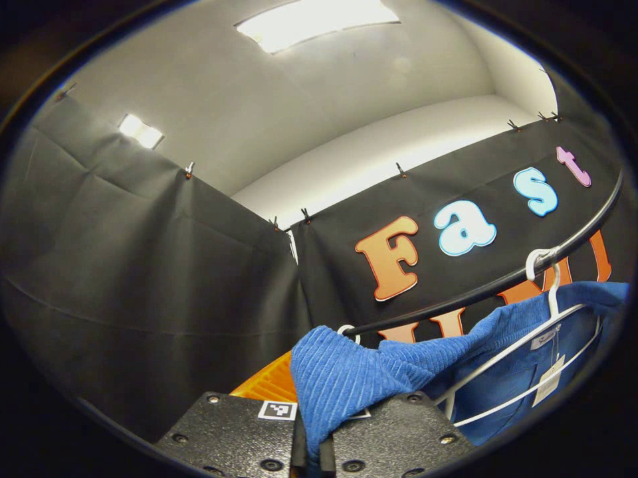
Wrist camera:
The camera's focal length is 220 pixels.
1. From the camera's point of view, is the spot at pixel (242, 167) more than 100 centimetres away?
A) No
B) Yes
B
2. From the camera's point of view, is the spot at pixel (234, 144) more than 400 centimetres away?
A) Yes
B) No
B
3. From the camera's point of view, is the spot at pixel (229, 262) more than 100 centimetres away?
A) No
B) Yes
A
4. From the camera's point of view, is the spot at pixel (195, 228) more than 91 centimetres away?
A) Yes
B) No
B
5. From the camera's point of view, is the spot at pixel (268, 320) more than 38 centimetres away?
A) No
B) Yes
B
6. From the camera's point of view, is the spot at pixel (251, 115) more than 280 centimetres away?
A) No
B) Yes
A
